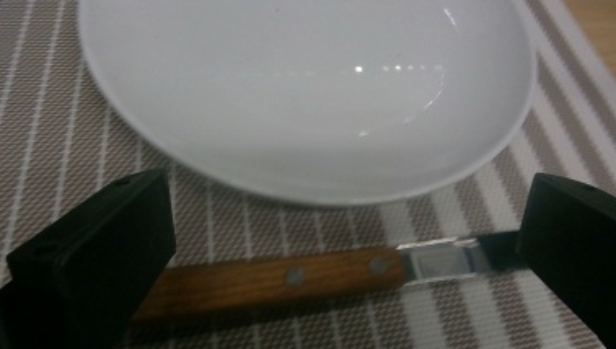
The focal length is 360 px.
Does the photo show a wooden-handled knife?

yes

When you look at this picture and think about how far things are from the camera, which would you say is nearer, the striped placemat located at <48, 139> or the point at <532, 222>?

Of the striped placemat located at <48, 139> and the point at <532, 222>, nearest the camera position is the point at <532, 222>.

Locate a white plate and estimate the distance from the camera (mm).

<294, 80>, 154 millimetres

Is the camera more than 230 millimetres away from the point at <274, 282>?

no

